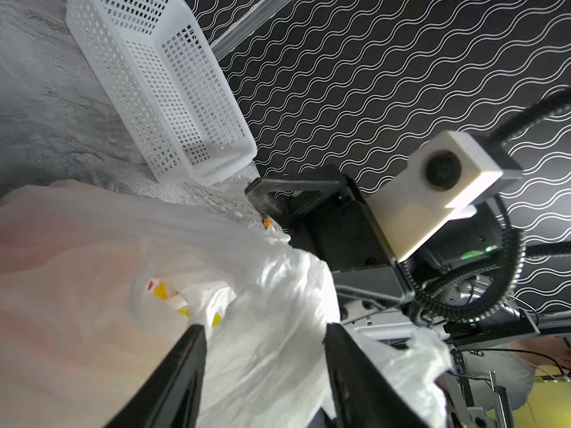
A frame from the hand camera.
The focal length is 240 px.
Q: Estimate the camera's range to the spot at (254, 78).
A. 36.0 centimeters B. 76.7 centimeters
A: B.
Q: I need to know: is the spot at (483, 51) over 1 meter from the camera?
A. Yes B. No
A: B.
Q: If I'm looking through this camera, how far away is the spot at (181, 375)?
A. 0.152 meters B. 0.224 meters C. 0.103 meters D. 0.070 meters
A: D.
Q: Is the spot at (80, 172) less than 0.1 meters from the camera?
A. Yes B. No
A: B.
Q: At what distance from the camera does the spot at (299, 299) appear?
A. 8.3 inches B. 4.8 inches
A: B.
